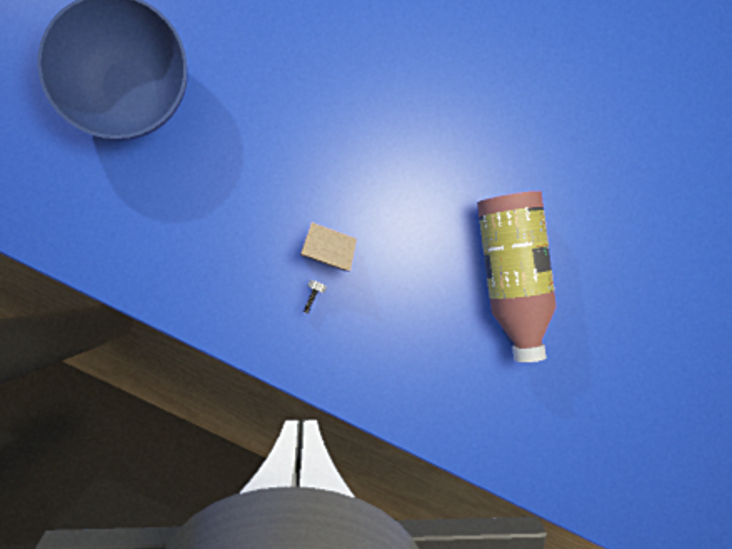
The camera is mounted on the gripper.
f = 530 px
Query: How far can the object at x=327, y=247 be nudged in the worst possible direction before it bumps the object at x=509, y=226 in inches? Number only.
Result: 4.8
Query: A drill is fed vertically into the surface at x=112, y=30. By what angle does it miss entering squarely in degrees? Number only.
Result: 52
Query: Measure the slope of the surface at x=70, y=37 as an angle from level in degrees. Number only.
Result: 66
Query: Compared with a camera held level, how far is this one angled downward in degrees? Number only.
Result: 81
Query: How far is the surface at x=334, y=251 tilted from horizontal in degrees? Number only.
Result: 46
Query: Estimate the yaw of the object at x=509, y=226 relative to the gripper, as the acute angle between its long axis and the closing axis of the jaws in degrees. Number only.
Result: 83
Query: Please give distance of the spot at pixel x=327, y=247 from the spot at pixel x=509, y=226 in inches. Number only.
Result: 6.8
